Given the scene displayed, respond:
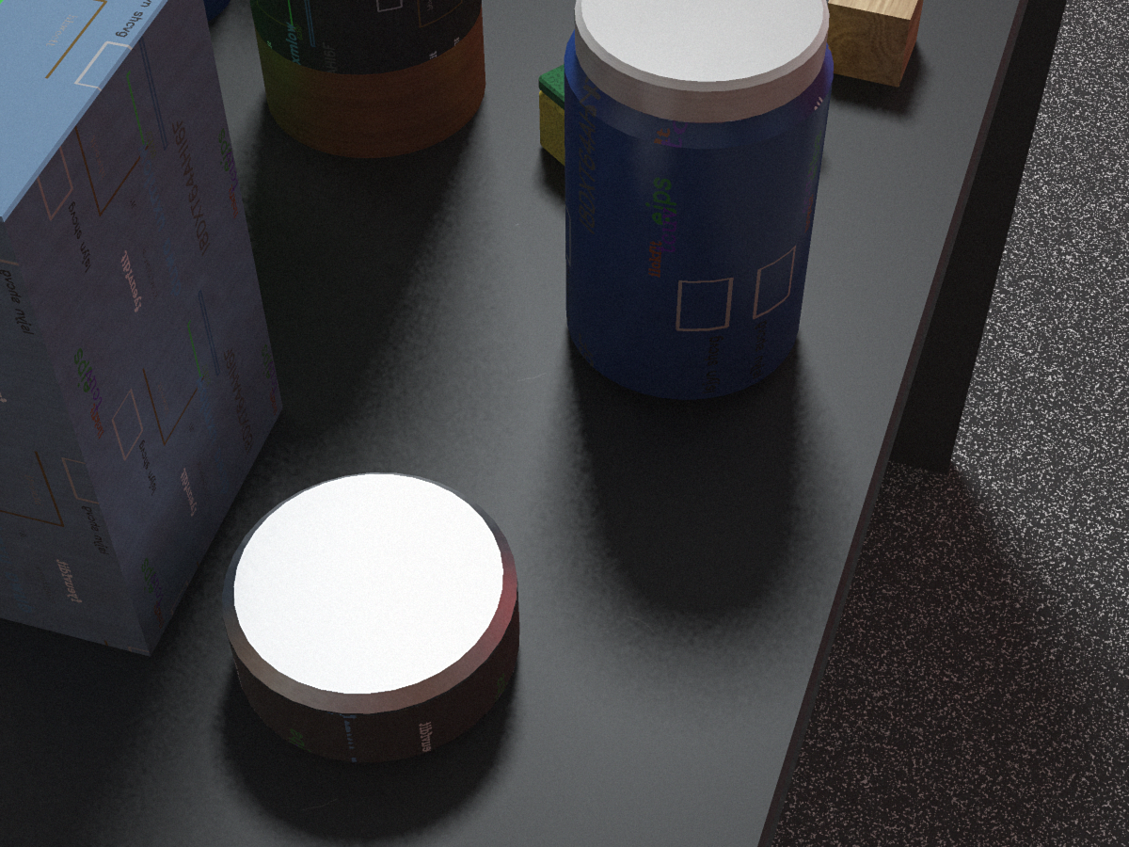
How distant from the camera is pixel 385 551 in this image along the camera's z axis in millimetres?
507

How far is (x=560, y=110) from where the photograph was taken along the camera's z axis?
651 mm

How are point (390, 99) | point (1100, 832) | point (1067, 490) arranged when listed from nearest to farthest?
1. point (390, 99)
2. point (1100, 832)
3. point (1067, 490)

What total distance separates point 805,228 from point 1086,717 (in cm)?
103.4

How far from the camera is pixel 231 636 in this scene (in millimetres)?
492

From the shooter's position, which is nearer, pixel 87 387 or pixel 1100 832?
pixel 87 387

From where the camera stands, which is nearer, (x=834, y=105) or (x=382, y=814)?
(x=382, y=814)

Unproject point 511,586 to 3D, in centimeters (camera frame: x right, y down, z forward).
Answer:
(-1.5, 4.7, 50.2)

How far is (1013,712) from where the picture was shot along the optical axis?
4.838 ft

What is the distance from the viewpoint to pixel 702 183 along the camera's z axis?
0.51 metres

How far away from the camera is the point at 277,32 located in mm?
644

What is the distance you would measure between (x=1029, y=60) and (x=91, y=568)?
973 millimetres

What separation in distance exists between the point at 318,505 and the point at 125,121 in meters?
0.13

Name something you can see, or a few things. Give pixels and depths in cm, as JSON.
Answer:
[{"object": "can", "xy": [373, 616], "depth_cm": 49.2}, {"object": "block", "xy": [873, 38], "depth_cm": 68.7}]

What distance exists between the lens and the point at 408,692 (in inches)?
18.80

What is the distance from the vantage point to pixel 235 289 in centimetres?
52.8

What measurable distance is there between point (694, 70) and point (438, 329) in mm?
160

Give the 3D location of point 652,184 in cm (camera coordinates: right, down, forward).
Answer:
(2.6, -7.0, 51.5)
